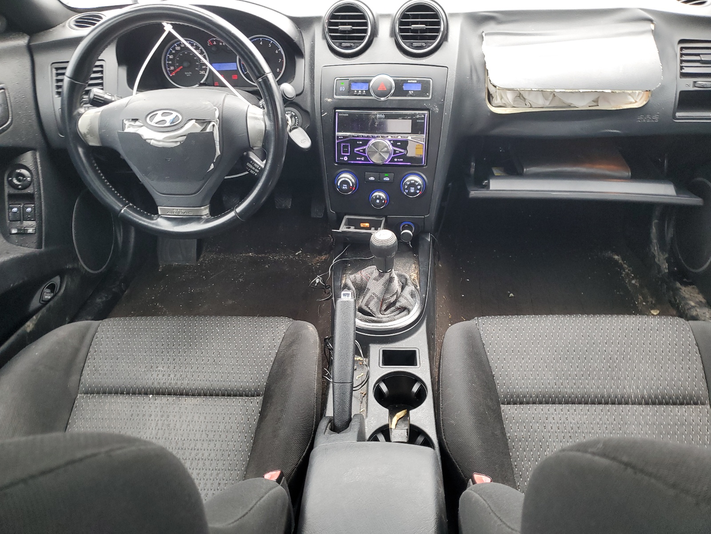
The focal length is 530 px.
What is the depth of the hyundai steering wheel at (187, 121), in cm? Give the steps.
Opposite edges: (176, 4), (176, 238)
True size ≈ 40.5 cm
Size in the image = 238 - 4 = 234 px
Depth = focal length · true size / size in the image = 530 · 40.5 / 234 = 91.7 cm
